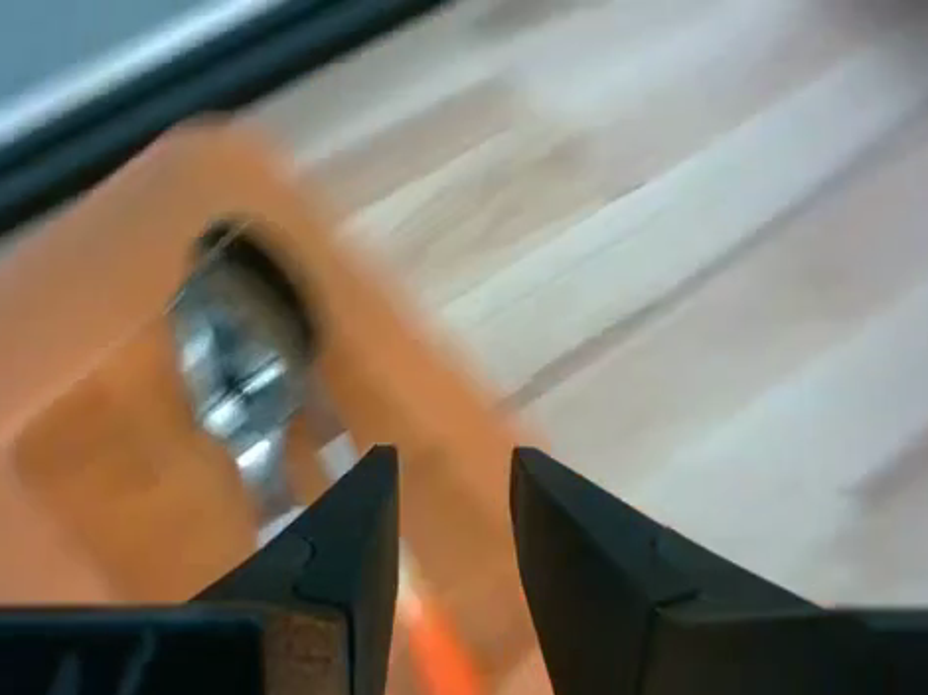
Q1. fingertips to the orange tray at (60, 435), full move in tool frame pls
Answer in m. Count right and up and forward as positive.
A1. [-0.120, -0.037, 0.088]

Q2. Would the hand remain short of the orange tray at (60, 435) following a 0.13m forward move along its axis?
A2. nope

